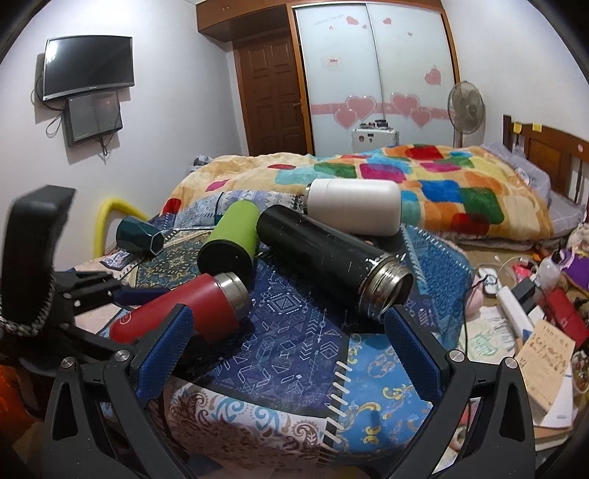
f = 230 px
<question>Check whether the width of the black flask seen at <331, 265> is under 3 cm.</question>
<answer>No</answer>
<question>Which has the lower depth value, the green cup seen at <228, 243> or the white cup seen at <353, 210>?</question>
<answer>The green cup</answer>
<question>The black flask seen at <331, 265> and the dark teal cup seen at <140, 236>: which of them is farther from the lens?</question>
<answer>The dark teal cup</answer>
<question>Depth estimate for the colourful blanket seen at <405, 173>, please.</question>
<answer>69.7 cm</answer>
